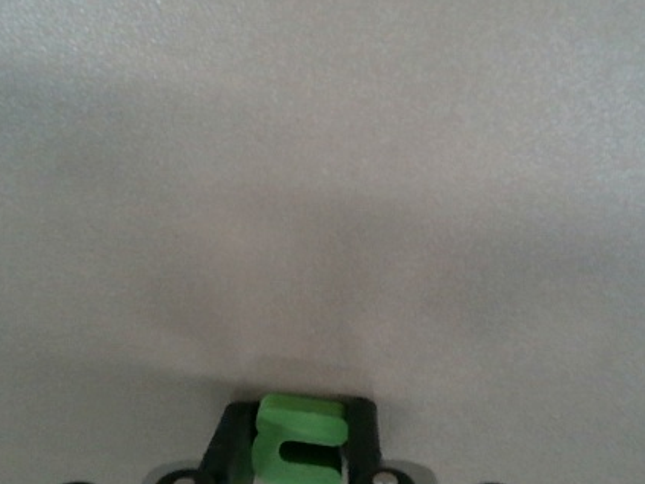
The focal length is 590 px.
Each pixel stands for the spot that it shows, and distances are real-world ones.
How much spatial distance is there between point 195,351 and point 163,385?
0.013m

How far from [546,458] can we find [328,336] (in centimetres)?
6.9

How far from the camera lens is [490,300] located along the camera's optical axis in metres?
0.151

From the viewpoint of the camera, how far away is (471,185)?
0.477ft

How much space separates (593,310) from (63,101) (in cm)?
14.3

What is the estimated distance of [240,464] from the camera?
14.0cm

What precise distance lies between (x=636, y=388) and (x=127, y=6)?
0.161m

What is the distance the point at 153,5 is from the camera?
13.8cm

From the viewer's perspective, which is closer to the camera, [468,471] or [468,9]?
[468,9]

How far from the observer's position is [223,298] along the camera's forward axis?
0.499ft

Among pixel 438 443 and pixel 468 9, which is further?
pixel 438 443

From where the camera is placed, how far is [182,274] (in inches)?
5.94

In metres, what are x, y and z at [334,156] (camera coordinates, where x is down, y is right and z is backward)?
(-0.021, 0.003, -0.145)

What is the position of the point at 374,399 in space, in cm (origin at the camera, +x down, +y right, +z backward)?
(4.2, 1.4, -15.7)

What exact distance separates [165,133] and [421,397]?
9.4 cm

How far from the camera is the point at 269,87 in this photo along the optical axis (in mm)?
142

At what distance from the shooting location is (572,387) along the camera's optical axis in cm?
15.5

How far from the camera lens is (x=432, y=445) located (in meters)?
0.159

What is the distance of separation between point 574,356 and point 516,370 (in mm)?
16

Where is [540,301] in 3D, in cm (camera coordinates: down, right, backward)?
(1.5, 5.6, -15.1)
